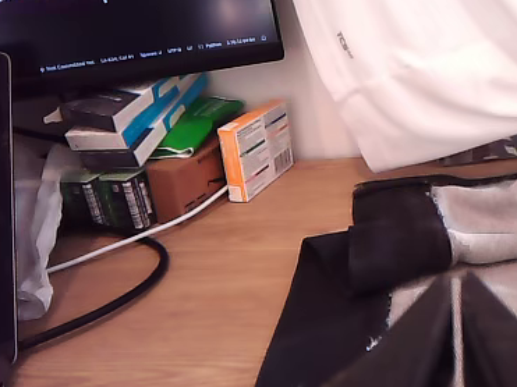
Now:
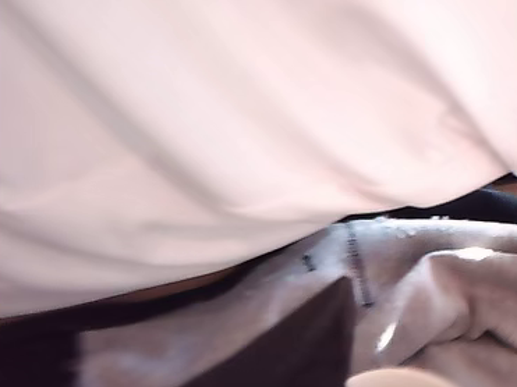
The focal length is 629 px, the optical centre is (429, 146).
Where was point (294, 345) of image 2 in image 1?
on the gripper
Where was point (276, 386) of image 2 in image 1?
on the gripper
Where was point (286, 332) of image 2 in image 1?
on the gripper
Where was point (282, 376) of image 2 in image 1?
on the gripper
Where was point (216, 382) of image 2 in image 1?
on the gripper
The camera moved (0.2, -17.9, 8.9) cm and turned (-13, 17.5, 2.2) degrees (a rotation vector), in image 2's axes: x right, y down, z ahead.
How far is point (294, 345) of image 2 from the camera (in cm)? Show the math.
Same point in image 1: it moves with the camera, so can't triangulate
Depth by eye ≈ 10.0 cm
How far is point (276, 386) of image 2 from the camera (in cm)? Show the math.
Same point in image 1: it moves with the camera, so can't triangulate
Depth by eye ≈ 8.9 cm
